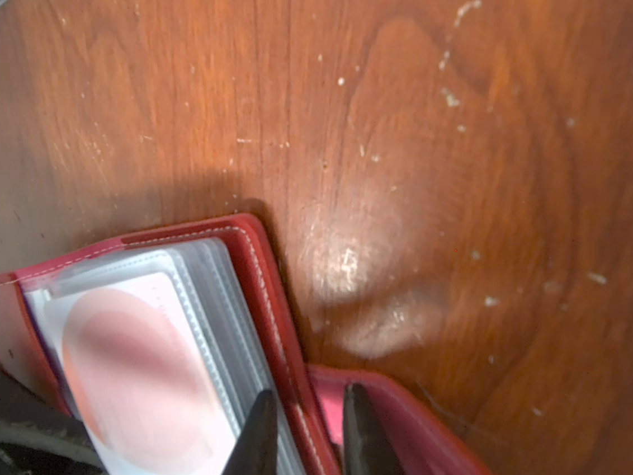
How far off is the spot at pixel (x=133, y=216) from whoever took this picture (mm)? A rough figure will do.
Approx. 123 millimeters

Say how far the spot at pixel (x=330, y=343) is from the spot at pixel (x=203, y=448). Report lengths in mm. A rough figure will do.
Approx. 41 millimeters

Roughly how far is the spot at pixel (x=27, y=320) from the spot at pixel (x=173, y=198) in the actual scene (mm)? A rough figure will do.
Approx. 76 millimeters

